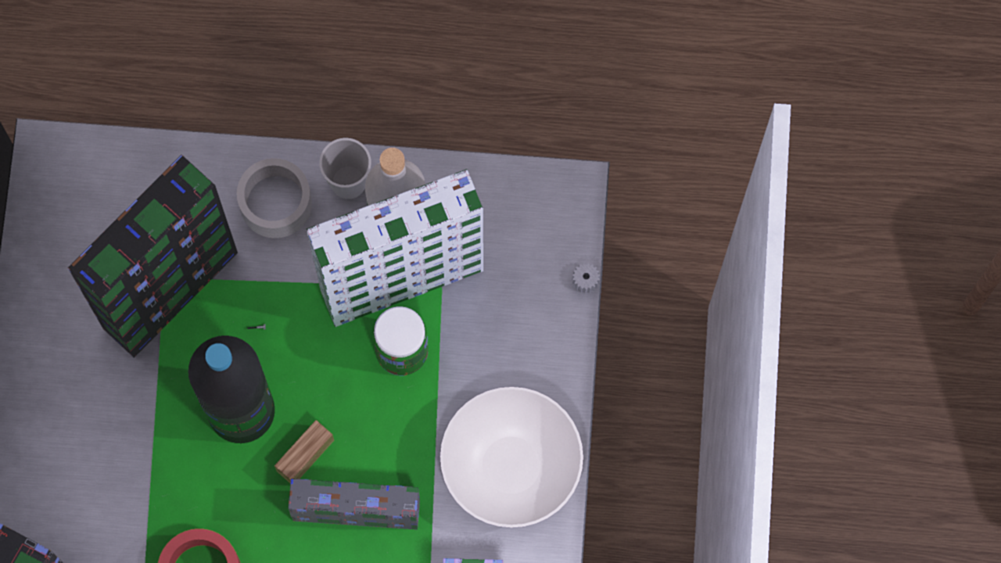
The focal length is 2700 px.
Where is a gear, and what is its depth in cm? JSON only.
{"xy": [587, 273], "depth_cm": 353.8}
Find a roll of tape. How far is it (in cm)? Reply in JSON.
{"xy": [265, 172], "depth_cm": 356.7}
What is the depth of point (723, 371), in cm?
389.4
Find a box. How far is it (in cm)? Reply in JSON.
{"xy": [354, 503], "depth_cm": 338.7}
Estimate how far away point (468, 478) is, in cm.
347.5
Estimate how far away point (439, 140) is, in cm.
442.0
